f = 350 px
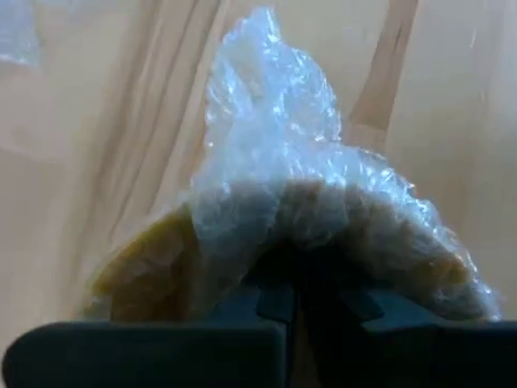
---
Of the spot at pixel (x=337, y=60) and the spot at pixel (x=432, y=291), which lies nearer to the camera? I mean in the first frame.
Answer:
spot at pixel (x=432, y=291)
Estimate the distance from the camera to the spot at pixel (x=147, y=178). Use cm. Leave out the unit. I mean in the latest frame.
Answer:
13
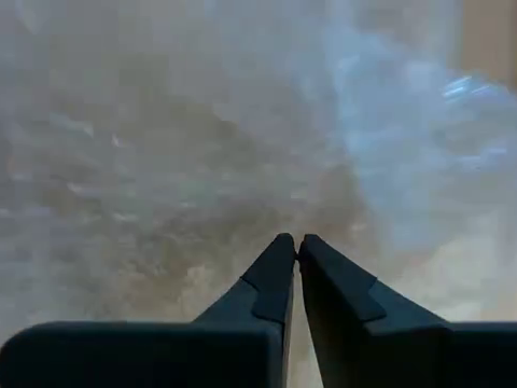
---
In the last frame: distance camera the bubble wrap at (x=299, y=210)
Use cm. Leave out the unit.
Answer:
11
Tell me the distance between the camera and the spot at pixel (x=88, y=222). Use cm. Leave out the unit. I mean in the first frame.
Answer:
13
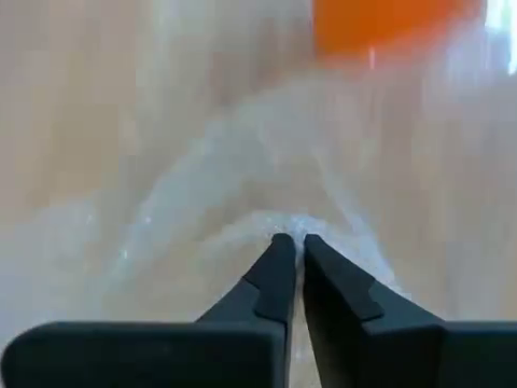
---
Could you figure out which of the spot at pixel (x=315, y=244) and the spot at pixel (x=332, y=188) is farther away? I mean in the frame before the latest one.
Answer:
spot at pixel (x=332, y=188)
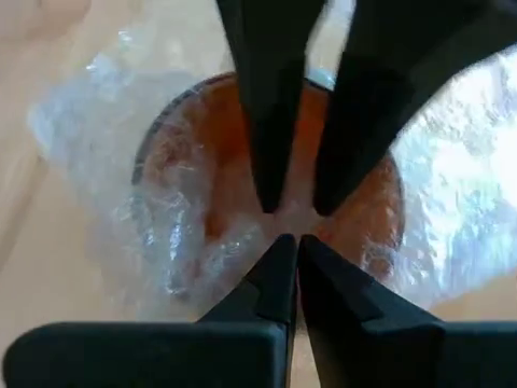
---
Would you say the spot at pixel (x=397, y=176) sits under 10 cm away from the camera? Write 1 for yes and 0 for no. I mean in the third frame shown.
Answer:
0
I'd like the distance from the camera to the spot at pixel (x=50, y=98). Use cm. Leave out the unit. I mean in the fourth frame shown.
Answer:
21
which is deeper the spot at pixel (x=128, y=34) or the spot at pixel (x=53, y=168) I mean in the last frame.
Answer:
spot at pixel (x=128, y=34)
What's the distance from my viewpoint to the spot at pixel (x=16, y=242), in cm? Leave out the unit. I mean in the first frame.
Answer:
13
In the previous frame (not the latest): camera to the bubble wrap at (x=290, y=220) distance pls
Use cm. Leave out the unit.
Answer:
20
